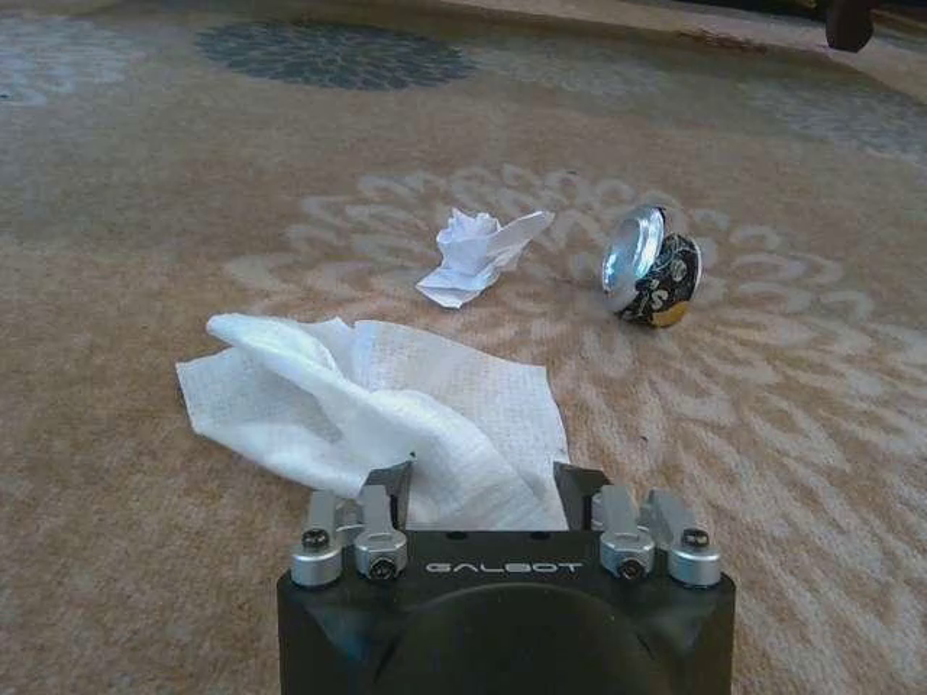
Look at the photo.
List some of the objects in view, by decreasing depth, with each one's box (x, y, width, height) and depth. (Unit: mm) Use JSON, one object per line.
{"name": "crumpled white paper", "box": [416, 208, 139, 100], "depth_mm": 340}
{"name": "crushed black can", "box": [601, 206, 100, 121], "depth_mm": 310}
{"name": "crumpled white paper", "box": [177, 314, 389, 216], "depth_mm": 244}

